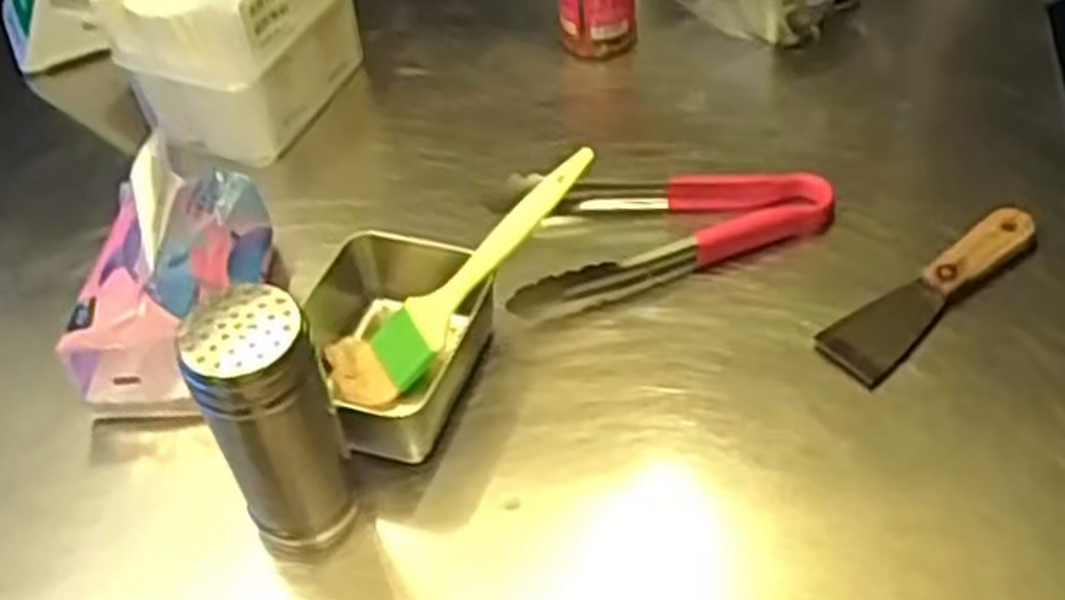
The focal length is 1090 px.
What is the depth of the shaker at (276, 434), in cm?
56.8
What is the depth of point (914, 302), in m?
0.682
